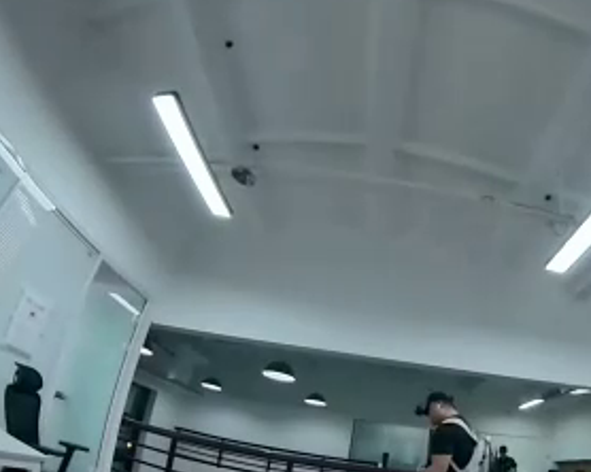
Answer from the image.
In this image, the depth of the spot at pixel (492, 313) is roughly 3.020 meters.
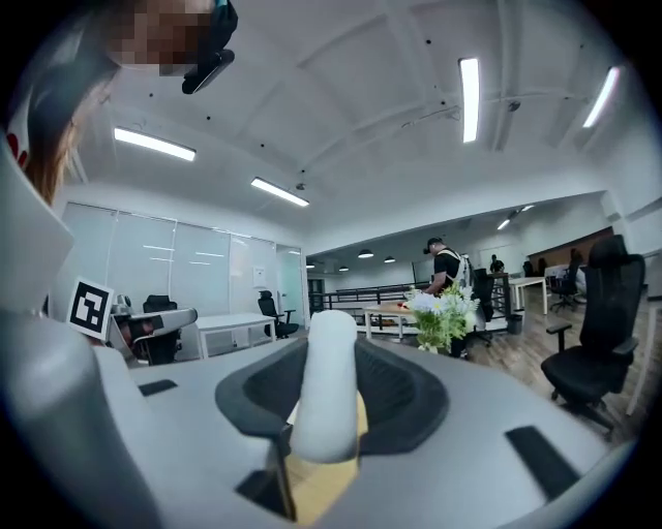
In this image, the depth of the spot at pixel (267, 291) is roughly 2.774 meters.
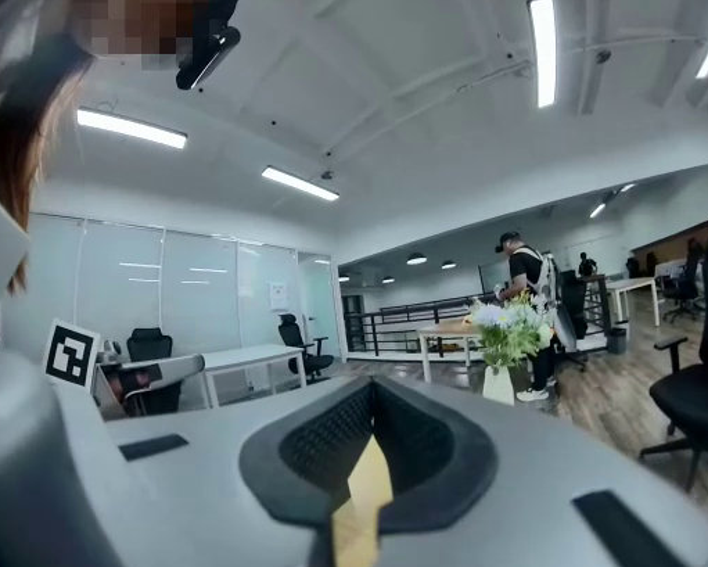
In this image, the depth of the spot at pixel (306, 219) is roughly 4.063 meters.
